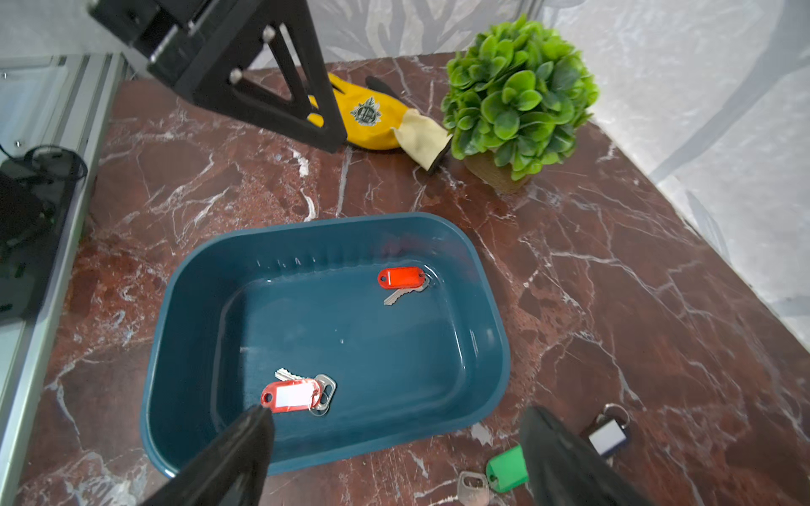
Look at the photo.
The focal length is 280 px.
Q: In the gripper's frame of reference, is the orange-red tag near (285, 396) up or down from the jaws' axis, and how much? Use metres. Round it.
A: Move the gripper 0.11 m down.
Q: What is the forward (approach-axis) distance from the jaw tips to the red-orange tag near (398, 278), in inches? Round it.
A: Approx. 7 in.
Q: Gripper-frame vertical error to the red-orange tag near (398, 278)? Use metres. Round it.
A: The up/down move of the end effector in its own frame that lines it up with the red-orange tag near (398, 278) is 0.06 m down.
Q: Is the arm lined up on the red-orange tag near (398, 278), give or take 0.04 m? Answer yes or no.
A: no
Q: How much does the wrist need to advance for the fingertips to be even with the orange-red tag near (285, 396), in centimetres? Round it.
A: 10 cm more.
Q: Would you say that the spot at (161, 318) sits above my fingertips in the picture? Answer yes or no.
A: Yes.
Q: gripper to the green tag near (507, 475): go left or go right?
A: From what I can see, right.
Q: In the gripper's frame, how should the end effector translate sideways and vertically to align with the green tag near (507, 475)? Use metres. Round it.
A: The gripper should go 0.09 m right and 0.16 m down.
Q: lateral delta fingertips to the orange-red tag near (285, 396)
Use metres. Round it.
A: Estimate: 0.09 m left.
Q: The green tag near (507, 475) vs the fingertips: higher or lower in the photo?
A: In the photo, the green tag near (507, 475) appears lower than the fingertips.
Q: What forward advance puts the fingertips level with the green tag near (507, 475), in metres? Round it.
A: 0.07 m along the approach axis.
